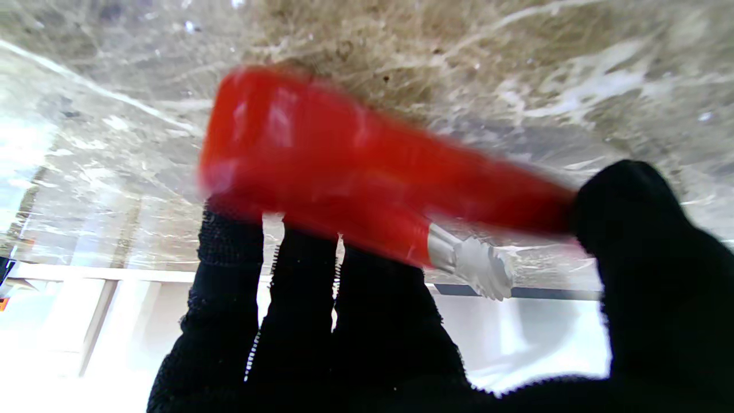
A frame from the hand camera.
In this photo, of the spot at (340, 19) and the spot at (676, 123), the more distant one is the spot at (676, 123).
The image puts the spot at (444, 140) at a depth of 11.2cm.
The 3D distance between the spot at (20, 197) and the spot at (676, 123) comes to 32.4cm.
